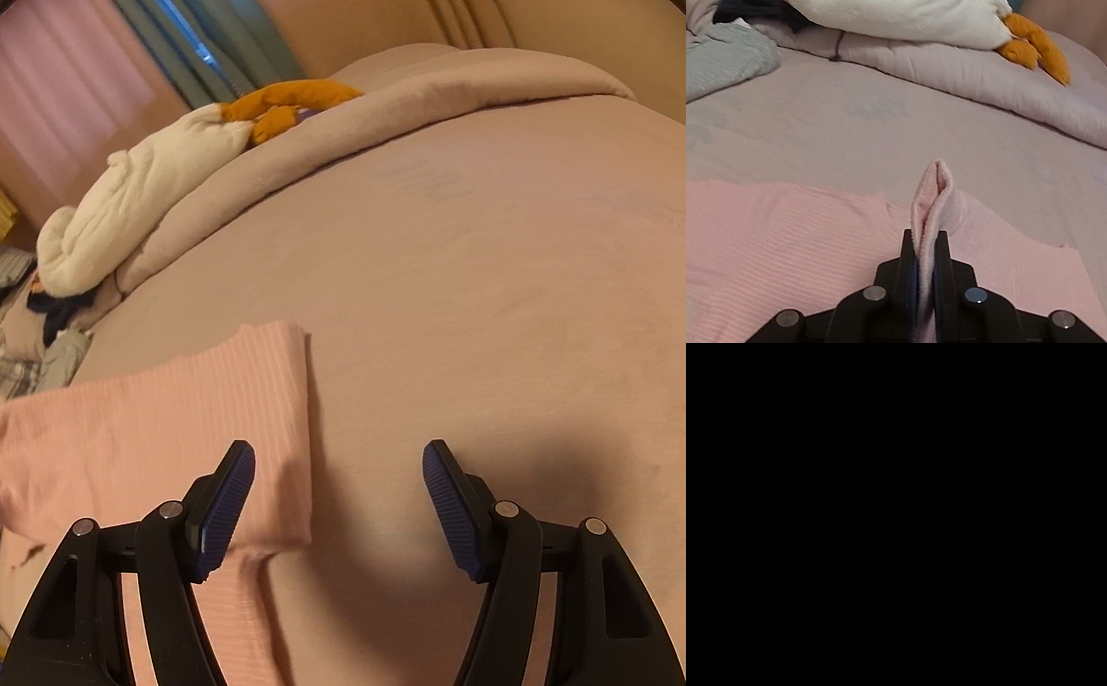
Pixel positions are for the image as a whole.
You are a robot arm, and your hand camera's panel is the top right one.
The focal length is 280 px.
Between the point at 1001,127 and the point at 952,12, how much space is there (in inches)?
10.05

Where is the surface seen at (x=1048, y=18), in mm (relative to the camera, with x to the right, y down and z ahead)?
(681, -712, 1019)

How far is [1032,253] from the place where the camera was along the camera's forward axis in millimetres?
301

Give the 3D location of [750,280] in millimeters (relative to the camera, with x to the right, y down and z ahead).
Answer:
(-136, 97, 218)

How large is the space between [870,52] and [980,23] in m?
0.256

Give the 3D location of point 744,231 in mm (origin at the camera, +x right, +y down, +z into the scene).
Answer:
(-156, 60, 252)

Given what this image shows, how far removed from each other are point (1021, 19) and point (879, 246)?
669 mm

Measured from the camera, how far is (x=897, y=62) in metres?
0.535

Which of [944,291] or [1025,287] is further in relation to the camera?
[1025,287]

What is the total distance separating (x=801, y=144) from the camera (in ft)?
1.187

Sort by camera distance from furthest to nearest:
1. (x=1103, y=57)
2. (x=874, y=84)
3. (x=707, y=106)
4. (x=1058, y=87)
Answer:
1. (x=1103, y=57)
2. (x=1058, y=87)
3. (x=874, y=84)
4. (x=707, y=106)

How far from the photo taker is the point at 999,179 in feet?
1.296

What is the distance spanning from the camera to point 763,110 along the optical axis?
394mm

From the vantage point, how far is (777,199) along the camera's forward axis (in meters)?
0.286

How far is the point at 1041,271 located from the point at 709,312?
1.140 ft

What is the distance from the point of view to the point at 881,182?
34.3cm

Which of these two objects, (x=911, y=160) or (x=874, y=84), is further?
(x=874, y=84)

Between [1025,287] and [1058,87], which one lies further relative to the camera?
[1058,87]

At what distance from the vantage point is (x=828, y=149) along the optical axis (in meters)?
0.365

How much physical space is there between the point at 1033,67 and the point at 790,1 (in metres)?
0.601

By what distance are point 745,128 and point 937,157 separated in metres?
0.282

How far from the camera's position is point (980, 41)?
0.579 meters

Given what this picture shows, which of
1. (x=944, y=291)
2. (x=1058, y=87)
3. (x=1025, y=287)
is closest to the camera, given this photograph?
(x=944, y=291)
